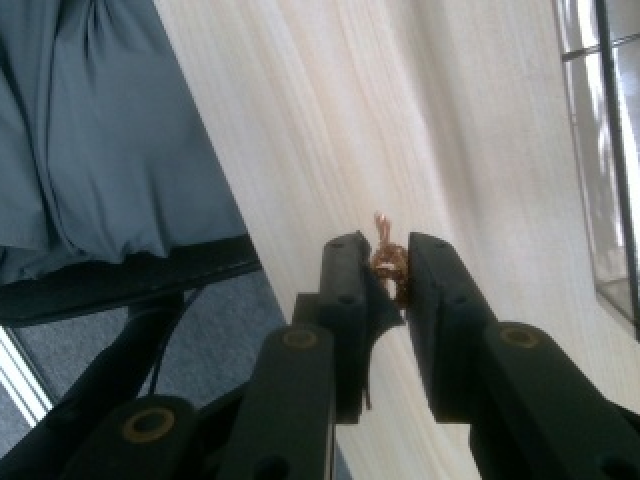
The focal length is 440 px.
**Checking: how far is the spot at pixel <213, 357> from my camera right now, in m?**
0.972 meters

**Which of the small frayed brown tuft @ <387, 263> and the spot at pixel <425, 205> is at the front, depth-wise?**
the small frayed brown tuft @ <387, 263>

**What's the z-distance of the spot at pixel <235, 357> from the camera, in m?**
0.968 meters

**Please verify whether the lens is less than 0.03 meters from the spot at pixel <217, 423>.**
no

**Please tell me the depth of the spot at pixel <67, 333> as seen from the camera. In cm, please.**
96.9 centimeters

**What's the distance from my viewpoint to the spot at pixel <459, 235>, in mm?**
200 millimeters

